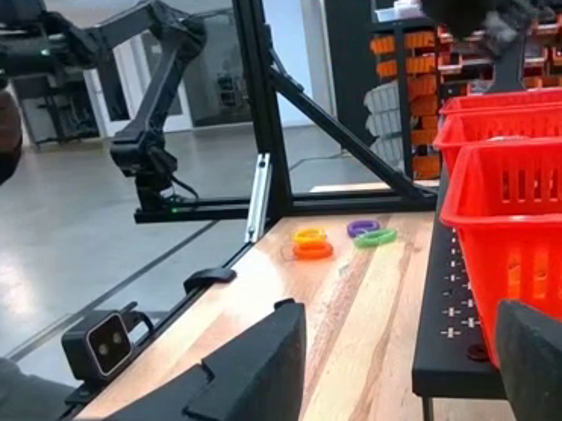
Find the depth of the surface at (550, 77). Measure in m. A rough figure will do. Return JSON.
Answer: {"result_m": 2.13}
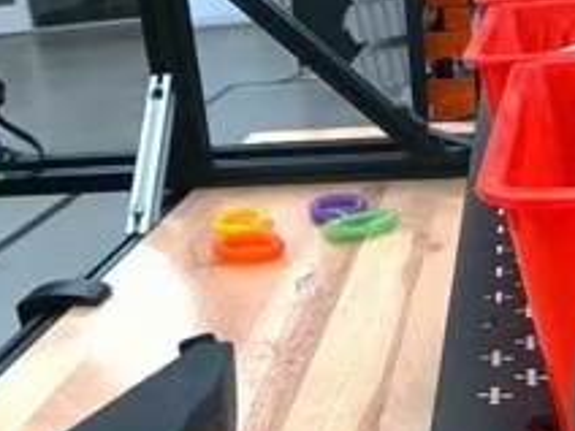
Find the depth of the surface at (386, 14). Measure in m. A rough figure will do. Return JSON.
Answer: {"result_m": 3.19}
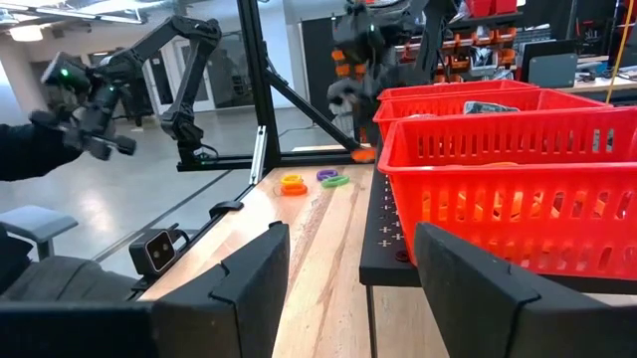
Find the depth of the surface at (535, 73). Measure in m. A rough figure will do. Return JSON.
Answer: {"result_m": 1.92}
